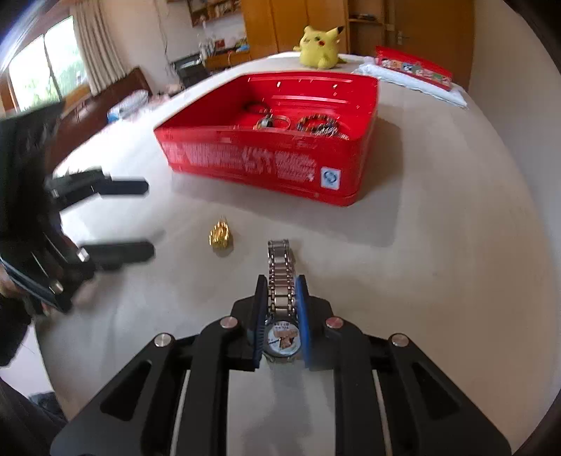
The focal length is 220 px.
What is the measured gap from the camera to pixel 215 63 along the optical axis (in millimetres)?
2024

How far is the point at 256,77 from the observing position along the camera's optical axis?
32.2 cm

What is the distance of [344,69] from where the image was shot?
1.735 feet

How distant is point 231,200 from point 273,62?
2.573ft

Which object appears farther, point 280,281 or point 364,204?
point 364,204

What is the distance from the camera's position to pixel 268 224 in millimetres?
185

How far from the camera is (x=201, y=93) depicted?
0.50m

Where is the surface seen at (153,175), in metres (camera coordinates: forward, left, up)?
(0.265, 0.185, 0.078)

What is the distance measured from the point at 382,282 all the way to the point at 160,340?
14.1 centimetres

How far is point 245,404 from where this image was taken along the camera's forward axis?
102mm

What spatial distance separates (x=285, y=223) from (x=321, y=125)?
6.77 inches

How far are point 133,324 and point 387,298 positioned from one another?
0.670 ft

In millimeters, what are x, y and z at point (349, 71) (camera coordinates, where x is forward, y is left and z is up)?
(508, -210, 490)

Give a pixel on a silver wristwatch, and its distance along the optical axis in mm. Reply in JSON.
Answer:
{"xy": [280, 287], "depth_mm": 122}

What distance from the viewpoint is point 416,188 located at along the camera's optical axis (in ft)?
0.62

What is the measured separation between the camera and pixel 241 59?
1.90 m

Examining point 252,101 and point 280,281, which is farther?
point 252,101

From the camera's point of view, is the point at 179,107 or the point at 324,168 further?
the point at 179,107
